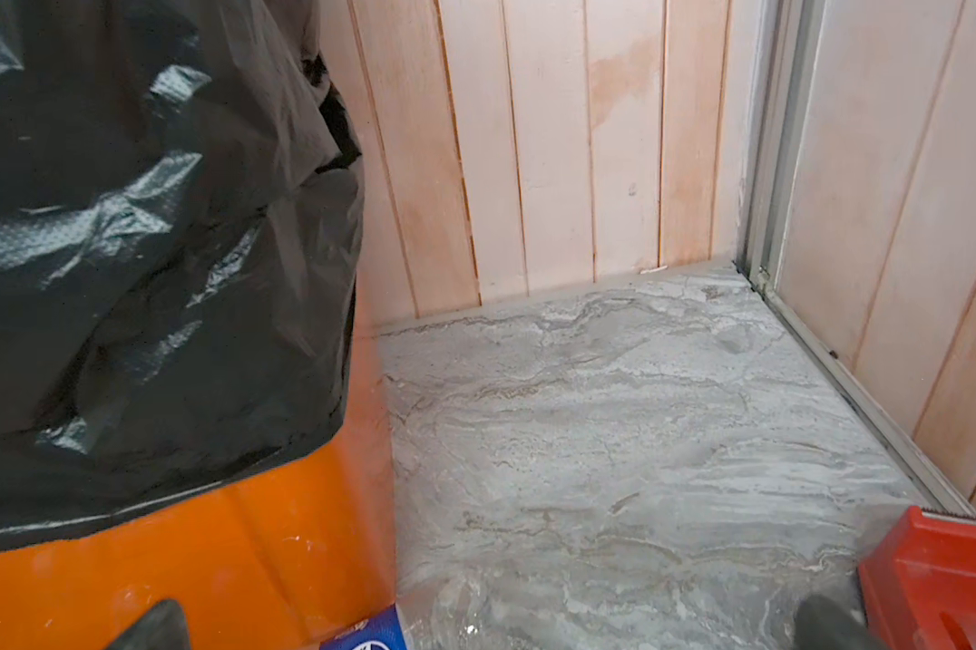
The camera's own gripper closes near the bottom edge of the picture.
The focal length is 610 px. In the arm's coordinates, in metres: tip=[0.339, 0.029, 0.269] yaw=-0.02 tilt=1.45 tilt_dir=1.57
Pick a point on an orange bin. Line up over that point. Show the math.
Orange bin: pixel (84, 600)
Spot straight below the gripper: below the image
Error right in the image ≈ -0.200 m
Error up in the image ≈ 0.103 m
Image right, in the arm's axes = (cos(yaw), sin(yaw)) = (cos(-0.02), sin(-0.02)) = (1.000, -0.020)
Image up, in the arm's axes = (-sin(yaw), cos(yaw)) = (0.020, 1.000)
Move = error right * image right + error up * image up = -0.200 * (1.000, -0.020) + 0.103 * (0.020, 1.000) = (-0.198, 0.107) m
New position = tip + move = (0.339, 0.029) + (-0.198, 0.107) = (0.141, 0.136) m
Length of the move = sqrt((-0.198)^2 + 0.107^2) = 0.225 m
Lined up to begin with (within 0.02 m)? 0.225 >= 0.02, so no
